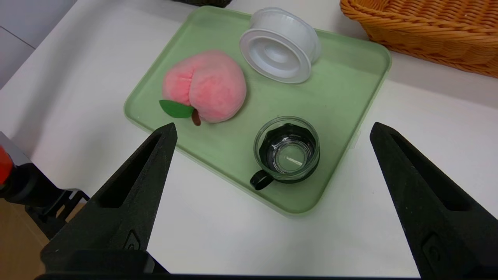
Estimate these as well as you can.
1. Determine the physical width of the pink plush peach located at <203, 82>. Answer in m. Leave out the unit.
0.112
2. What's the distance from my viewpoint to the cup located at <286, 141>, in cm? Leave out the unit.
33.4
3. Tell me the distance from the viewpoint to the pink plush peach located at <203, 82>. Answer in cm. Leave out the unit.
32.0
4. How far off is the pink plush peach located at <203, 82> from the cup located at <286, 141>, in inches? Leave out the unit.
5.2
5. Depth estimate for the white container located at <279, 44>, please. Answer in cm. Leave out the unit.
31.3
